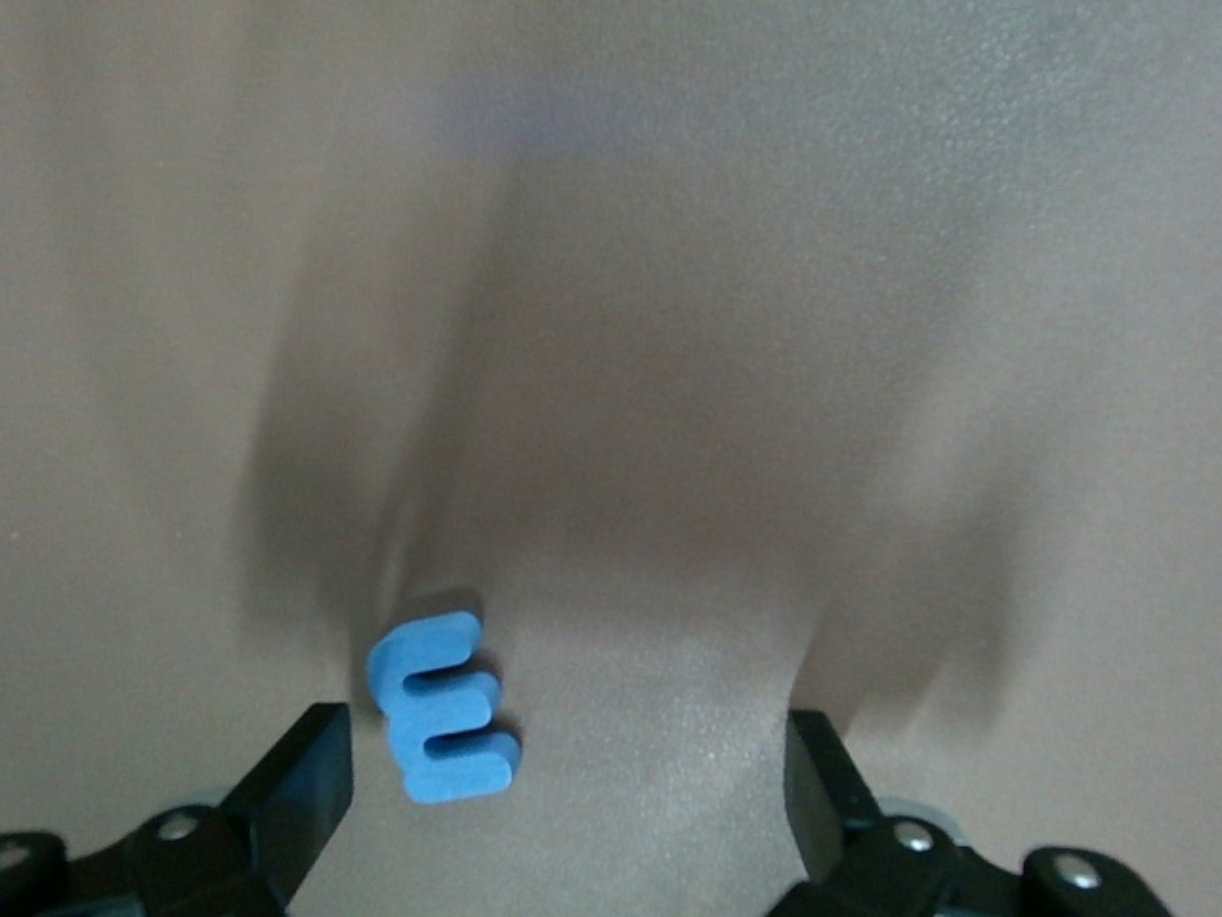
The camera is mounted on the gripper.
Operator: How much is the width of the blue m-like lowercase letter?
Robot: 2.4 centimeters
Operator: Along its longest axis, how long is the blue m-like lowercase letter?
Robot: 3.8 centimeters
